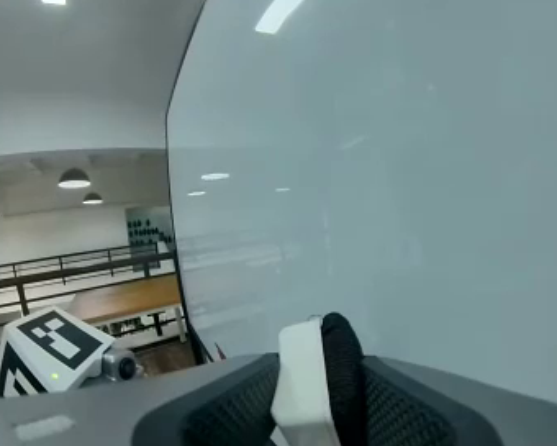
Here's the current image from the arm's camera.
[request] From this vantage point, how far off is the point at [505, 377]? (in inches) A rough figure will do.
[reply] 3
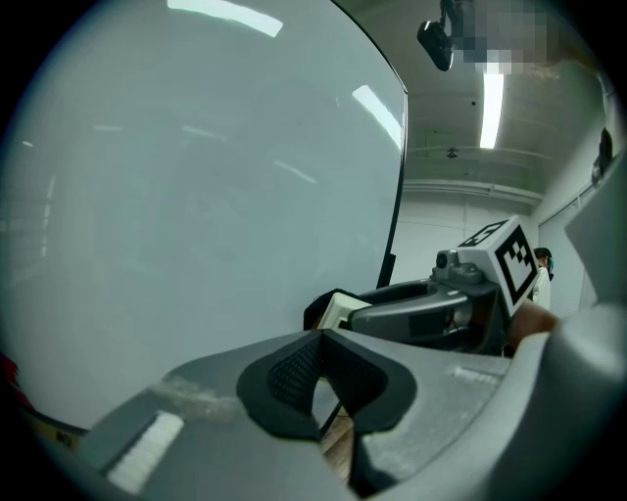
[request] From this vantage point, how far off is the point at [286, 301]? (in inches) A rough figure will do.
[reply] 6
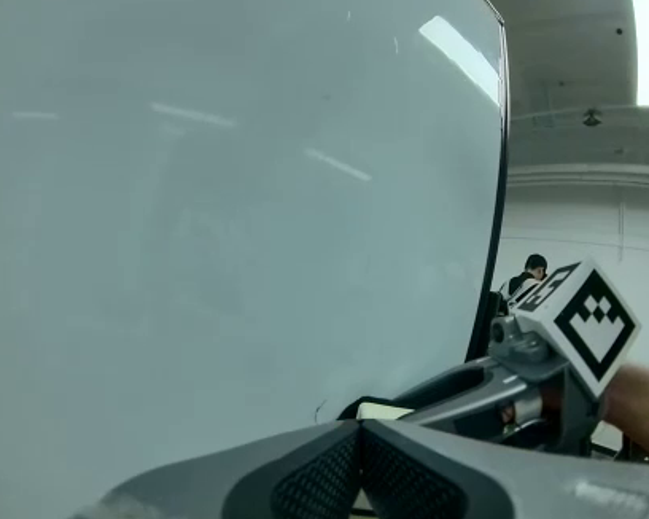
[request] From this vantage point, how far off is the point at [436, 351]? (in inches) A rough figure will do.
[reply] 9
